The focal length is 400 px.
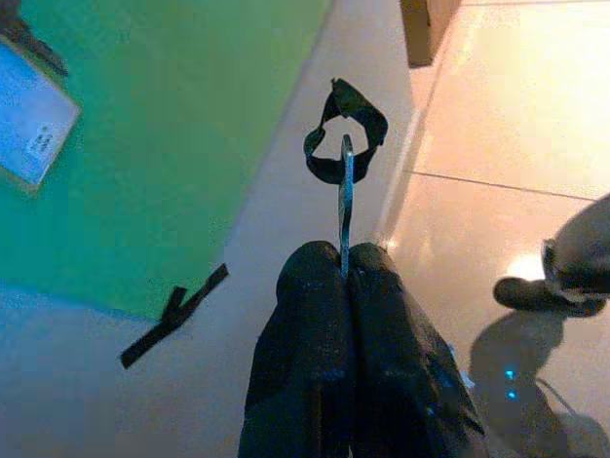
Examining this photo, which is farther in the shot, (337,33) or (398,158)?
(398,158)

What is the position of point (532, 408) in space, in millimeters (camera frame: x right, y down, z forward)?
(392, 310, 680)

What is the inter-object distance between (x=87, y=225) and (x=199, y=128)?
0.385ft

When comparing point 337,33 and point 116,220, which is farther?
point 337,33

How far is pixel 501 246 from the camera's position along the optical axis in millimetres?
795

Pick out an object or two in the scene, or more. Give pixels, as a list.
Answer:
- key [345, 207]

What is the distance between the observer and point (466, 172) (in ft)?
2.88

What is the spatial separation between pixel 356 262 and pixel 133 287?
25.9 centimetres

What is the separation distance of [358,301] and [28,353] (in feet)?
0.83

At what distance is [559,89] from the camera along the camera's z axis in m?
0.86

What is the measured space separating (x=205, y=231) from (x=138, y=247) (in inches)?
2.81

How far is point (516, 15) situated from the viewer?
3.155ft

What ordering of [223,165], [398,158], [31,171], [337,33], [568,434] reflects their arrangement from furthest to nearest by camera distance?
[398,158] → [568,434] → [337,33] → [223,165] → [31,171]

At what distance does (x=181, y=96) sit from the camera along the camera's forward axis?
0.30 metres

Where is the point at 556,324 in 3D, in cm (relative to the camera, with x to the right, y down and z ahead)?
(45.0, 17.2, 70.6)

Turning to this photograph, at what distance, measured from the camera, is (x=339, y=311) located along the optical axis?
0.07 meters

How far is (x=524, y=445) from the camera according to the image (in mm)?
668

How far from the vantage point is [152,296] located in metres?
0.32
